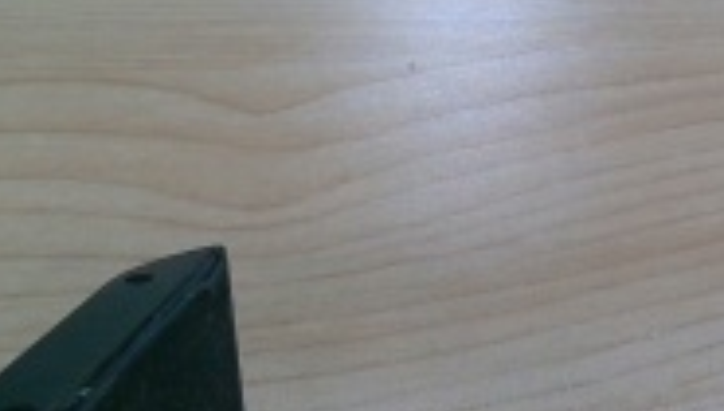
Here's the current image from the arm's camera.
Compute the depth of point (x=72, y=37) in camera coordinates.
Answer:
The camera is 18.2cm from point (x=72, y=37).
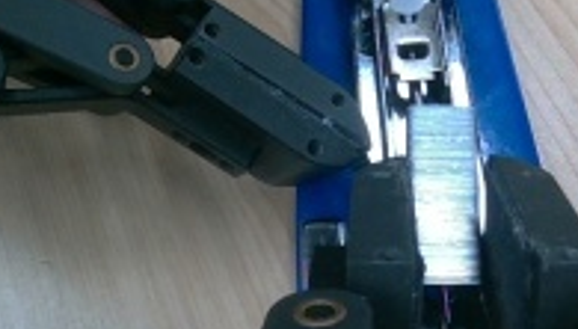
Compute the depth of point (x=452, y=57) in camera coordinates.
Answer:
The camera is 13.3cm from point (x=452, y=57).
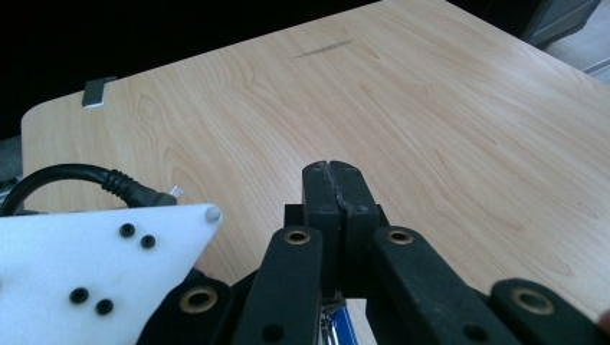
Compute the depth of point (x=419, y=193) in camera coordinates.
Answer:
The camera is 27.2cm from point (x=419, y=193).
